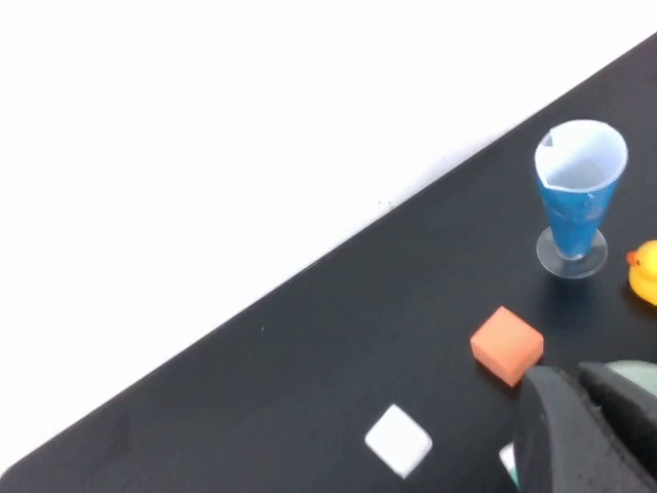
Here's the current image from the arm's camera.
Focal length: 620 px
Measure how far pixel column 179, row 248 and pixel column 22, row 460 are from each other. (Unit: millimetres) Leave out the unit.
261
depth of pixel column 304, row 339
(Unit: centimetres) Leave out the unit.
54.8
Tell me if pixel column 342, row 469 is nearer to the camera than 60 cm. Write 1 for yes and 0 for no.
1
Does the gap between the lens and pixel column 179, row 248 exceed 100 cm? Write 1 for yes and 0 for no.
0
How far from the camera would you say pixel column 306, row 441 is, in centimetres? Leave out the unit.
49.9
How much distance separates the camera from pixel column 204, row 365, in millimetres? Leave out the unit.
561
